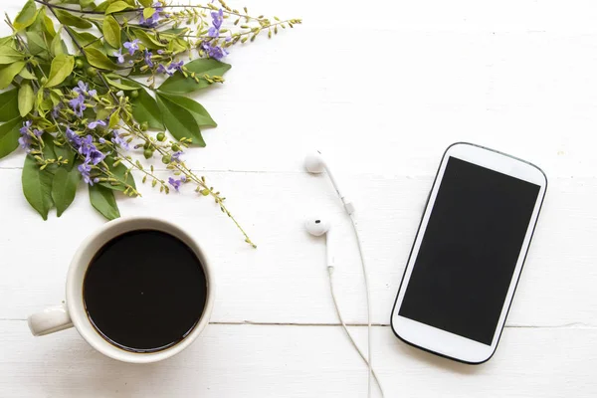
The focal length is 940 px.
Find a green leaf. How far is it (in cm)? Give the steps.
Location: (199, 71)
Edges: (160, 90), (227, 64)
Size in pixels = sqrt((227 - 160)^2 + (90 - 64)^2) = 72 px
Real size: about 4.5 cm
Depth = focal length * real size / size in pixels = 940 * 4.5 / 72 = 58.8 cm
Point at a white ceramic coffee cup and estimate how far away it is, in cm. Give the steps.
Location: (77, 302)
Edges: (31, 330), (204, 253)
Size in pixels = sqrt((204 - 31)^2 + (330 - 253)^2) = 189 px
Real size: about 10.5 cm
Depth = focal length * real size / size in pixels = 940 * 10.5 / 189 = 52.2 cm
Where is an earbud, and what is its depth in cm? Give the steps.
Location: (322, 166)
Edges: (309, 154), (353, 212)
Size in pixels = sqrt((353 - 309)^2 + (212 - 154)^2) = 73 px
Real size: about 4.6 cm
Depth = focal length * real size / size in pixels = 940 * 4.6 / 73 = 59.2 cm
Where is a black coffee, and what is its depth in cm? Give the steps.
Location: (144, 291)
Edges: (92, 321), (198, 260)
Size in pixels = sqrt((198 - 92)^2 + (321 - 260)^2) = 122 px
Real size: about 7.0 cm
Depth = focal length * real size / size in pixels = 940 * 7.0 / 122 = 53.9 cm
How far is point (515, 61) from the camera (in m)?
0.61
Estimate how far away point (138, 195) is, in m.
0.59
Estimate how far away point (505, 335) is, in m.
0.60
